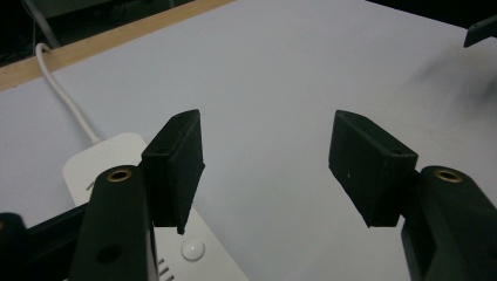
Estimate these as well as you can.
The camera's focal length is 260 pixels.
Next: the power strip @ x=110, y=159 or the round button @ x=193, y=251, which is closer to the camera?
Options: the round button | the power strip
the round button

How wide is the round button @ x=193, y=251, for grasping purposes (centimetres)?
1.5 centimetres.

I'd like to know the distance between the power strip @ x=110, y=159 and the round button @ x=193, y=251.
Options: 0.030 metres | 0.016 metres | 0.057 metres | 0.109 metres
0.109 metres

